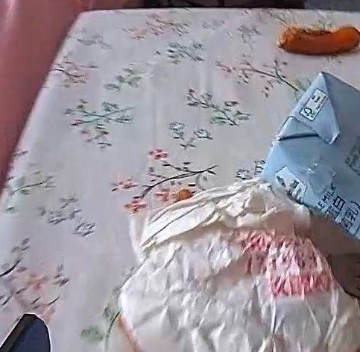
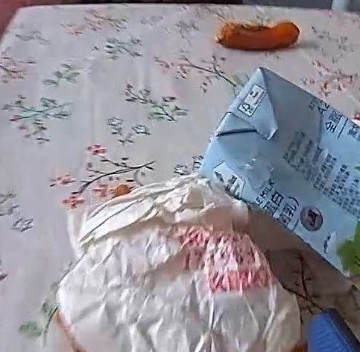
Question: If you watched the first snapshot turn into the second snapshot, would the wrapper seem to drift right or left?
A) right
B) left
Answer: B)

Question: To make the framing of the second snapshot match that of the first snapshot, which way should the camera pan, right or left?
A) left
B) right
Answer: A)

